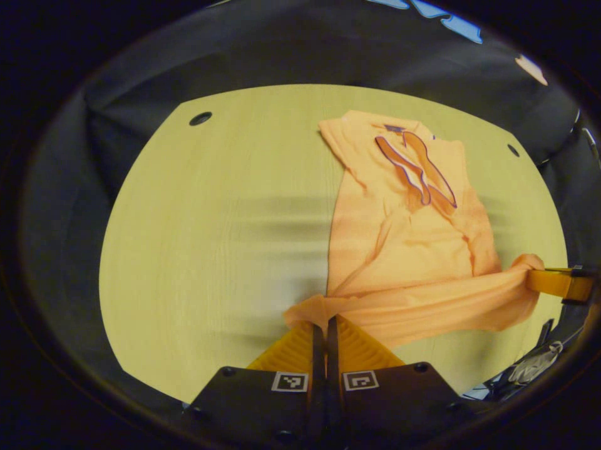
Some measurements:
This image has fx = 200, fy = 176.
the spot at pixel <450, 140> distance to camera ... 0.33 m
the spot at pixel <424, 258> observed depth ... 0.22 m
the spot at pixel <437, 137> depth value ... 0.33 m
distance from camera to the spot at pixel <391, 204> ... 0.25 m
true distance the spot at pixel <233, 249> to the spot at pixel <364, 100> ... 0.49 m
